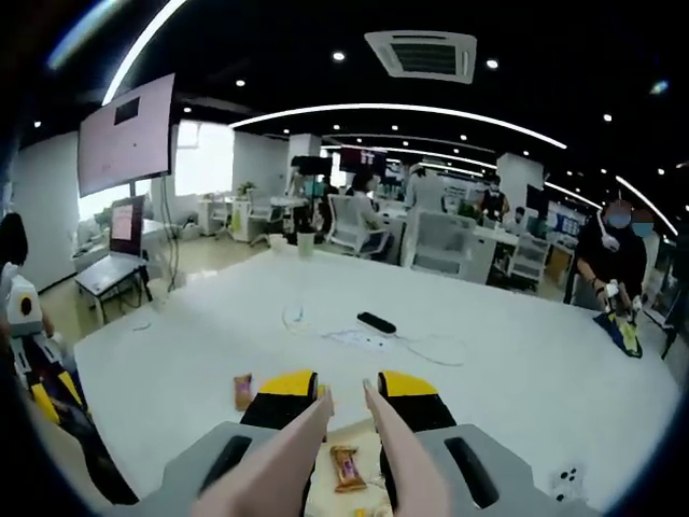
(1) Guess how far the point at 404,352 is from the lens.
Solution: Approx. 53.7cm
(2) Assess if the point at 353,353 is at a larger distance from the camera than the point at 317,148.
Solution: No
(3) What distance is the point at 535,346 from the camera at?
Solution: Approx. 59.5cm
(4) Which one is deeper in the image, the point at 182,405 or the point at 327,316?
Solution: The point at 327,316
(5) What depth would a depth sensor at the camera report for the point at 383,409?
Solution: Approx. 7.2cm
(6) What's the length of the vector from the point at 353,353 to the point at 182,405?
Solution: Approx. 39.2cm
